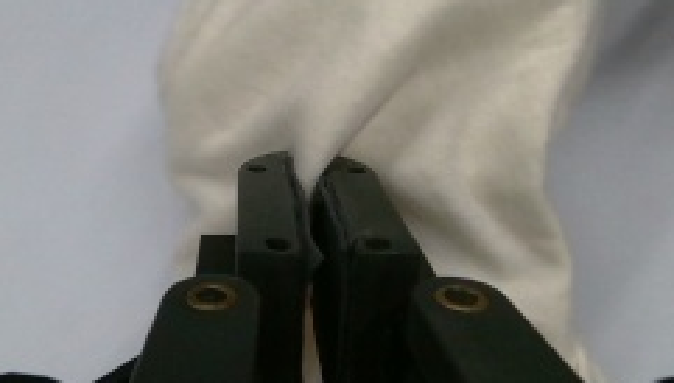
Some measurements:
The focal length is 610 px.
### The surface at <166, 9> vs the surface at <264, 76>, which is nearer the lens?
the surface at <264, 76>

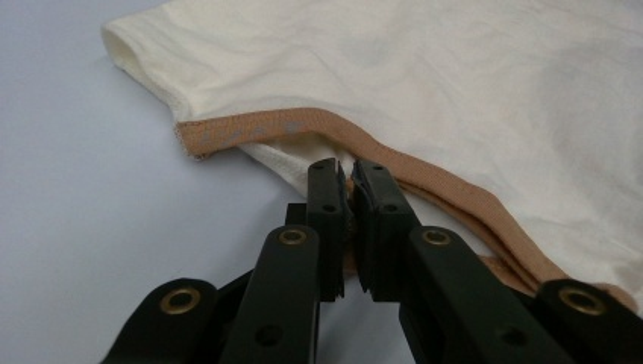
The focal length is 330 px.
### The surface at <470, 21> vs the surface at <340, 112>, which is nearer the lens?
the surface at <340, 112>

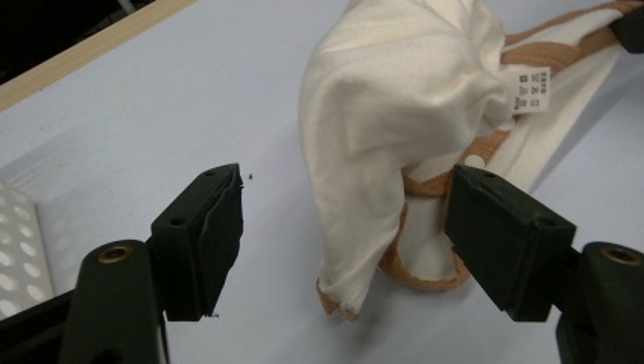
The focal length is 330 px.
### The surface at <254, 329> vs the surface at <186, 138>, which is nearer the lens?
the surface at <254, 329>

